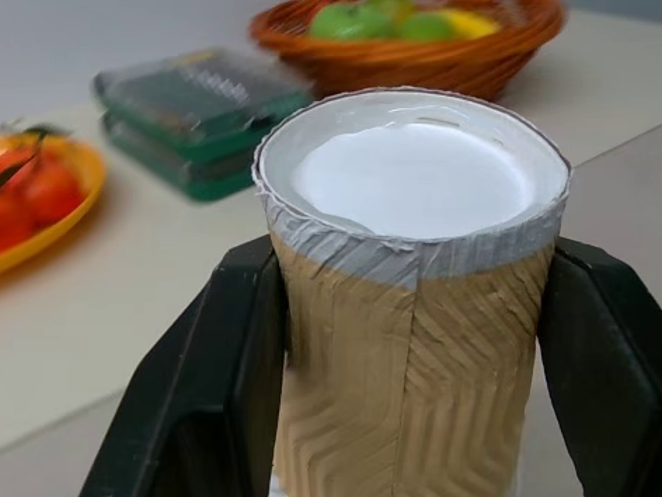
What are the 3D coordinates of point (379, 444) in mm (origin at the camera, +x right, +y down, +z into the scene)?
(8, 31, 88)

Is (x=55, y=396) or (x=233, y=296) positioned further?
(x=55, y=396)

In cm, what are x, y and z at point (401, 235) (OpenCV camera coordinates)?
(1.0, -0.2, 7.9)

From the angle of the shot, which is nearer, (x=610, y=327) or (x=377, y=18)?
(x=610, y=327)

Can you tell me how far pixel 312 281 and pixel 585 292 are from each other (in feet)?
0.128

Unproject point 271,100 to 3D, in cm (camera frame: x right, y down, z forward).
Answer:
(-4.1, -10.4, 38.4)

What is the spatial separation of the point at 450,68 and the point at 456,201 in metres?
0.355

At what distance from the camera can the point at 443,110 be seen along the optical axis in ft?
0.366

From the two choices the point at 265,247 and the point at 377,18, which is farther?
the point at 377,18

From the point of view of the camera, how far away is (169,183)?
1.278 feet

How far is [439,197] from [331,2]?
54.5 centimetres

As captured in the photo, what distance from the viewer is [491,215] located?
8.3cm

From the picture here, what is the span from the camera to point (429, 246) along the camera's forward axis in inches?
2.82

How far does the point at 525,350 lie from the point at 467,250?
0.027m

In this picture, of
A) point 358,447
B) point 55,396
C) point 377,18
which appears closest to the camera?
point 358,447

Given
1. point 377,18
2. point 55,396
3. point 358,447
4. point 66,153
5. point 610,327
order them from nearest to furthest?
point 610,327 → point 358,447 → point 55,396 → point 66,153 → point 377,18

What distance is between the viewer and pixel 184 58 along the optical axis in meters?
0.475

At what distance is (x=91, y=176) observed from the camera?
374mm

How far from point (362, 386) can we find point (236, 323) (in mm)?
23

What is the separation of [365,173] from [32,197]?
29.6cm

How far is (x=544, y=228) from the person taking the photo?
0.080 m

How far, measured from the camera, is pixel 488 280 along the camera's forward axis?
2.98 inches

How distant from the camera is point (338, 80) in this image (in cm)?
45.1
